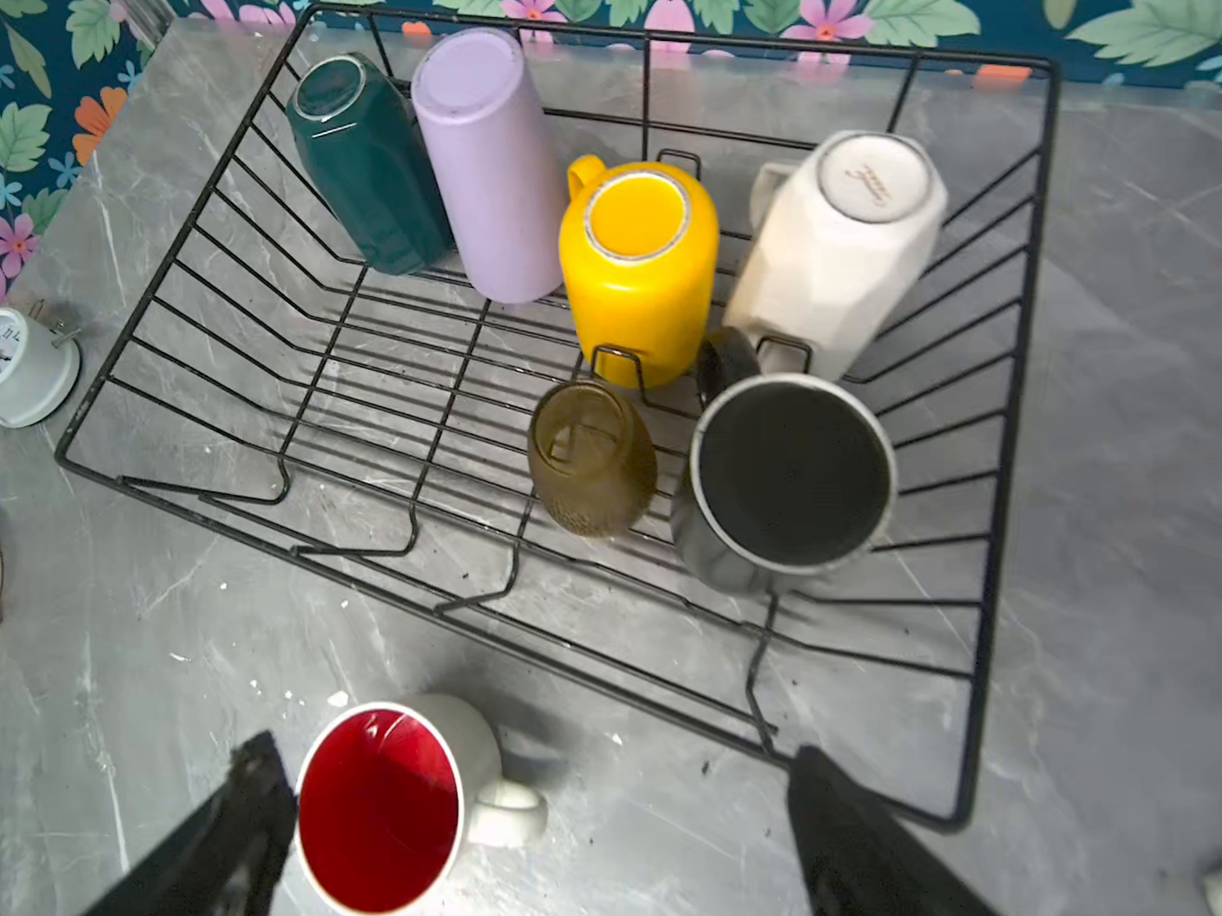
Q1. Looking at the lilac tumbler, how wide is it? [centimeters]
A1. 7 cm

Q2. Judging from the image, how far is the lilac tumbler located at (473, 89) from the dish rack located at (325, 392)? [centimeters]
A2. 23 cm

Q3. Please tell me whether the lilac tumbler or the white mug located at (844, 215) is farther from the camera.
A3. the lilac tumbler

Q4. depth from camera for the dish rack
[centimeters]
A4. 42 cm

